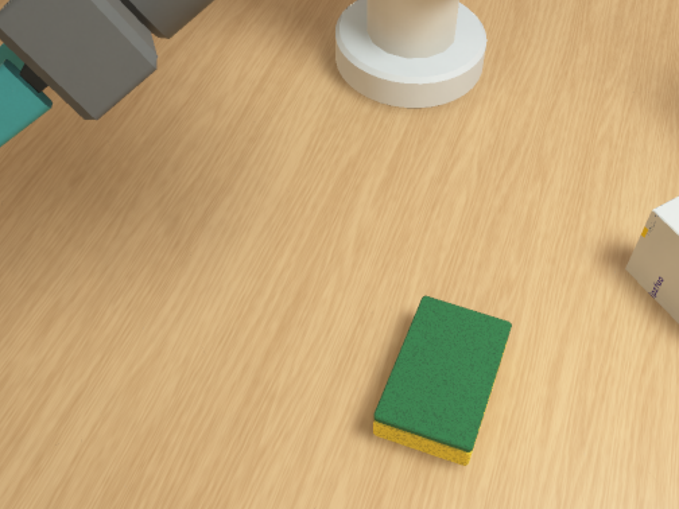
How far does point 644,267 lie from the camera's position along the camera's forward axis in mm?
567

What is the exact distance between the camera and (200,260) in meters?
0.60

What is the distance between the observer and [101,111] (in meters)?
0.29

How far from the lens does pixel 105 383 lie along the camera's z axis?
54.0cm

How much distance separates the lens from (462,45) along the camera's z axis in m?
0.70

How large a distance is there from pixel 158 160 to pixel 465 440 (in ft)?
1.15

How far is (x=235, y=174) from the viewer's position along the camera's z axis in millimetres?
656

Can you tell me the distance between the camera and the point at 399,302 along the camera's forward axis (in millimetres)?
575

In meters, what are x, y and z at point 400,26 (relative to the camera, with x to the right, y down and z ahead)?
(0.052, -0.192, 0.669)

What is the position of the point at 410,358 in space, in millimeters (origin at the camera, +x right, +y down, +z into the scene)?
(46, 68, 514)

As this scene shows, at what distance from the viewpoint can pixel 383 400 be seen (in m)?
0.50
